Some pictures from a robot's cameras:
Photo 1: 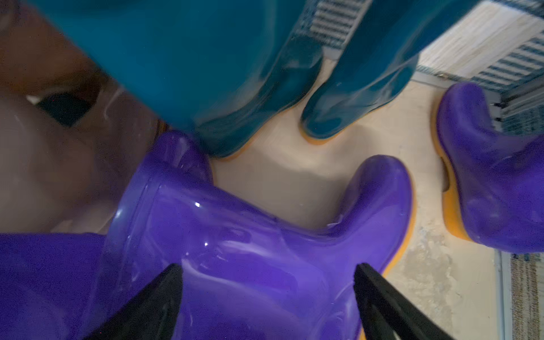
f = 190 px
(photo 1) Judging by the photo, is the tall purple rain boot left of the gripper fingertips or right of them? right
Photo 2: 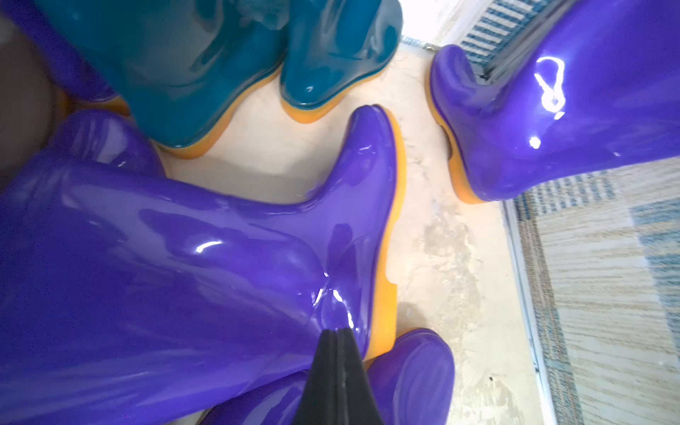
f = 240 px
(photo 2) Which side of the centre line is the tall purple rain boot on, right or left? right
